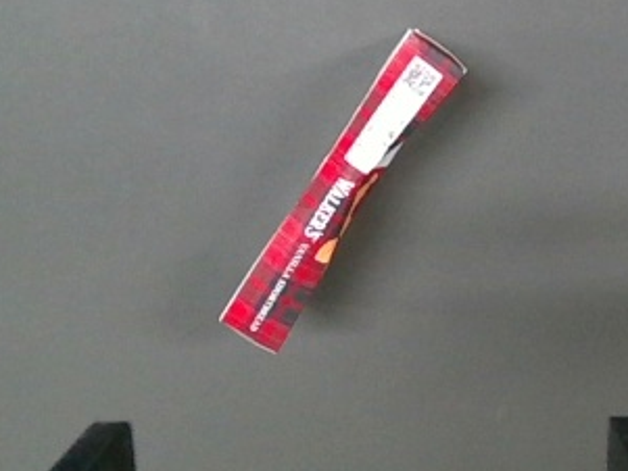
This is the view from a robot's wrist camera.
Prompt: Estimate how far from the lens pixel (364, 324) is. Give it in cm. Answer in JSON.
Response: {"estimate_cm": 58.3}

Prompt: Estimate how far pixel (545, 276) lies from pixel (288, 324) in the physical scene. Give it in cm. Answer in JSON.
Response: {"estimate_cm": 18.1}

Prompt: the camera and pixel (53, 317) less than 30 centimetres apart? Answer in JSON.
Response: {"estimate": false}

